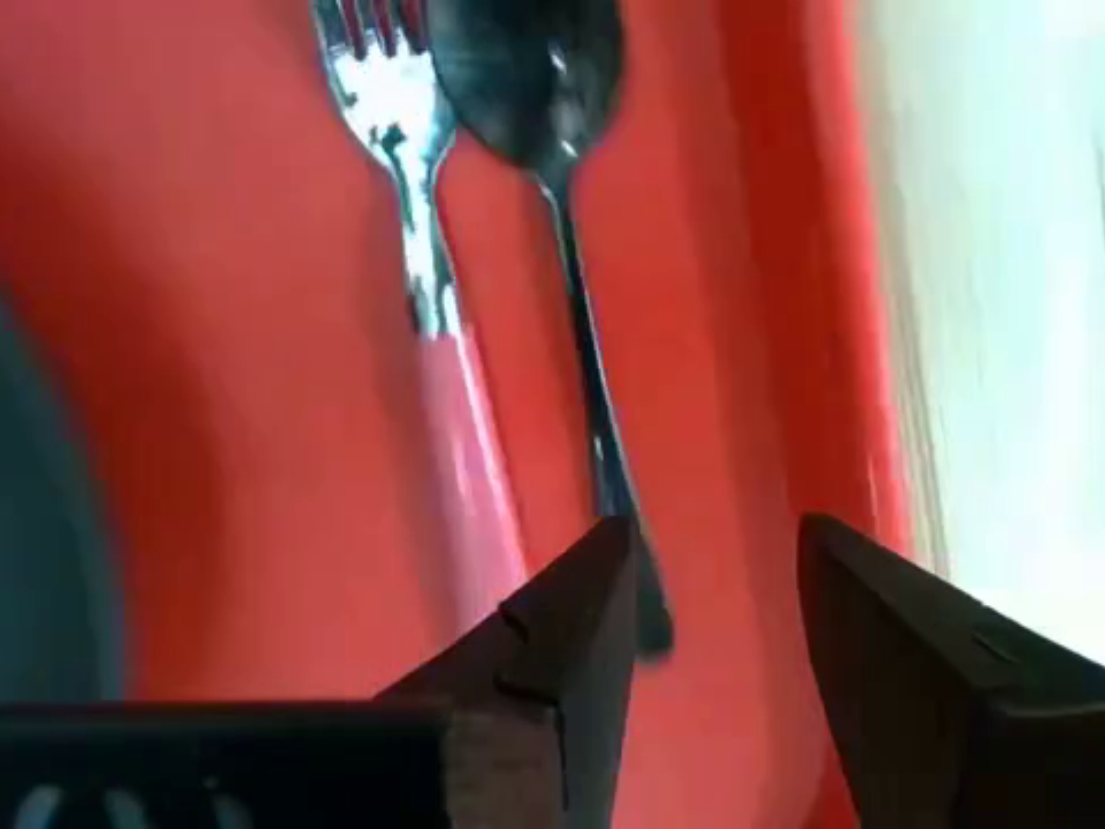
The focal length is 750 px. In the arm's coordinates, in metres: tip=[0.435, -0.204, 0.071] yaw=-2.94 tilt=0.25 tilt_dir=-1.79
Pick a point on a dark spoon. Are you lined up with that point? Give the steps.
Dark spoon: pixel (560, 210)
Where the gripper would land: (667, 456)
Error right in the picture: about -0.024 m
Error up in the picture: about 0.056 m
Picture right, in the arm's axes = (cos(yaw), sin(yaw)) = (cos(-2.94), sin(-2.94)) = (-0.980, -0.200)
Picture up, in the arm's axes = (-sin(yaw), cos(yaw)) = (0.200, -0.980)
Move = error right * picture right + error up * picture up = -0.024 * (-0.980, -0.200) + 0.056 * (0.200, -0.980) = (0.035, -0.050) m
Goal = tip + move = (0.435, -0.204) + (0.035, -0.050) = (0.470, -0.254) m
Length of the move = sqrt(0.035^2 + (-0.050)^2) = 0.061 m
Lined up (within 0.02 m)? 0.061 >= 0.02, so no
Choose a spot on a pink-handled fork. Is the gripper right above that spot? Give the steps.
Pink-handled fork: pixel (427, 256)
Where the gripper would land: (667, 456)
Error right in the picture: about -0.053 m
Error up in the picture: about 0.046 m
Picture right, in the arm's axes = (cos(yaw), sin(yaw)) = (cos(-2.94), sin(-2.94)) = (-0.980, -0.200)
Picture up, in the arm's axes = (-sin(yaw), cos(yaw)) = (0.200, -0.980)
Move = error right * picture right + error up * picture up = -0.053 * (-0.980, -0.200) + 0.046 * (0.200, -0.980) = (0.061, -0.034) m
Goal = tip + move = (0.435, -0.204) + (0.061, -0.034) = (0.496, -0.238) m
Length of the move = sqrt(0.061^2 + (-0.034)^2) = 0.070 m
Lined up (within 0.02 m)? 0.070 >= 0.02, so no
